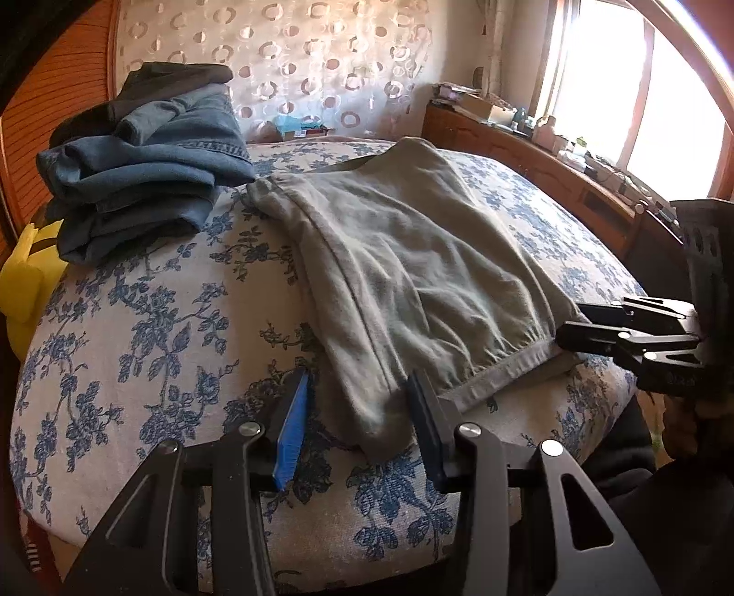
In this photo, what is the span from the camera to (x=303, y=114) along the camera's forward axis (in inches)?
66.63

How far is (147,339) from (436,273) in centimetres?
18.4

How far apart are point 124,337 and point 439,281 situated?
0.202 metres

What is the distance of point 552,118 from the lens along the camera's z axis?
3.826 feet

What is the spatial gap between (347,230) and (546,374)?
164 millimetres

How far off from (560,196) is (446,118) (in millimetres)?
1111

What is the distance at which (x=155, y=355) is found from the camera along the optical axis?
125mm

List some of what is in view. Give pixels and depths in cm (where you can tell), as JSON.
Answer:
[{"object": "grey pants", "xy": [403, 274], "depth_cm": 16.7}, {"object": "floral bed", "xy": [138, 321], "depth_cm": 13.7}, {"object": "long low wooden cabinet", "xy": [527, 156], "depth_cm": 123.1}, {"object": "window", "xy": [642, 92]}, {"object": "pale curtain", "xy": [293, 59]}]

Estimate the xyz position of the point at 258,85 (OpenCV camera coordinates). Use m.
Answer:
(-0.706, -1.537, 1.415)

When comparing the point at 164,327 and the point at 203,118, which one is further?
the point at 203,118

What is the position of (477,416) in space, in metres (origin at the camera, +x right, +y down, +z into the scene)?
(0.059, 0.054, 0.127)

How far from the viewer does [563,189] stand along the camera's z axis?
1.090 meters

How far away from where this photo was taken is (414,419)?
0.322ft

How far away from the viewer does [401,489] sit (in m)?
0.100

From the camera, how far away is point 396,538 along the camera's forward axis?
8.5 centimetres

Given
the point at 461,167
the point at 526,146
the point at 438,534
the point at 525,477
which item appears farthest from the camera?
the point at 526,146

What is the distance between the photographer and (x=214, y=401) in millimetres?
116

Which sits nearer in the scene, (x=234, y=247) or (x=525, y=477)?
(x=525, y=477)
